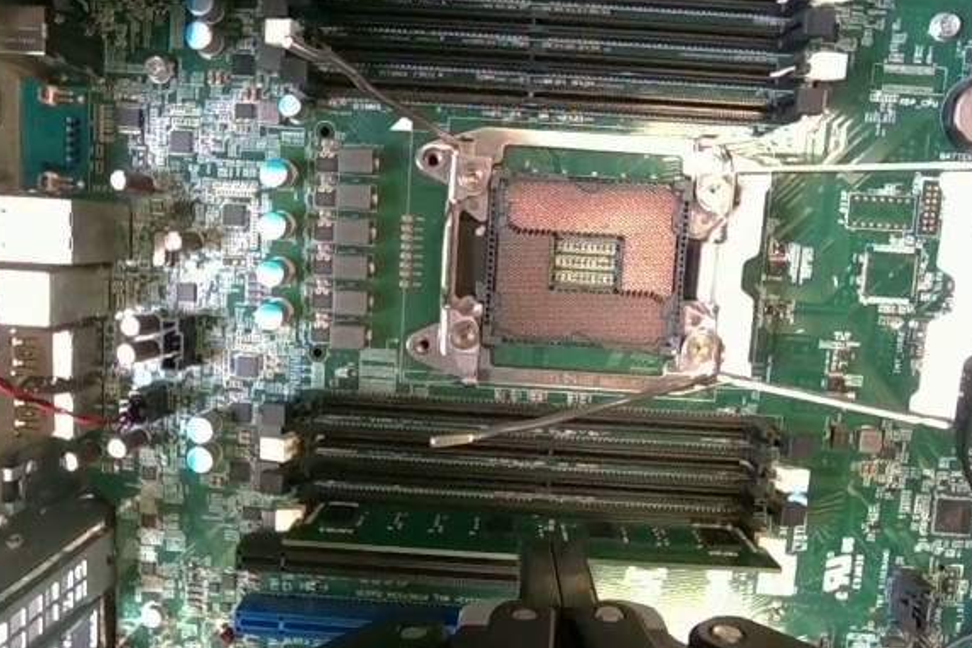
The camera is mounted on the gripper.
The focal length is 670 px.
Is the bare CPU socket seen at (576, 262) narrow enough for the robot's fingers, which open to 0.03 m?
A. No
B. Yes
A. No
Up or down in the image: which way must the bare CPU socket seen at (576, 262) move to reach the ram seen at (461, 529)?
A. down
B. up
A. down
